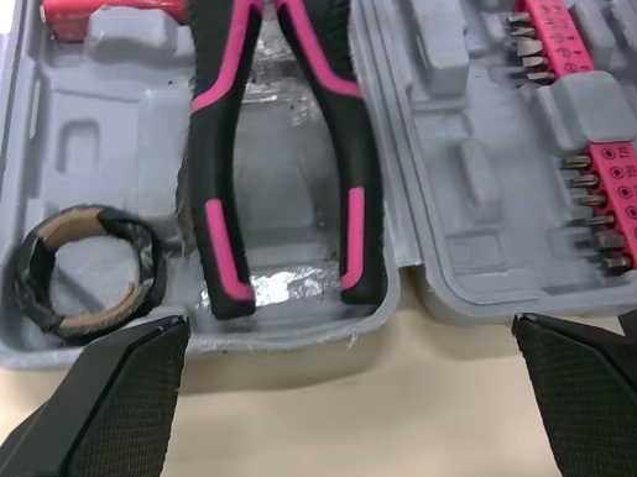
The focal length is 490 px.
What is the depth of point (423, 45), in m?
0.180
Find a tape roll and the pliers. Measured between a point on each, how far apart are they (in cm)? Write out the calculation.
Tape roll: pixel (76, 224), depth ≈ 15.0 cm
Pliers: pixel (224, 15), depth ≈ 12.4 cm
Offset across the image ≈ 7.2 cm
Depth offset = 15.0 - 12.4 = 2.6 cm
Distance = √(offset across the image² + depth offset²) = √(7.2² + 2.6²) = 7.7 cm
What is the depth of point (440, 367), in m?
0.153
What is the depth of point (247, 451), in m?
0.144
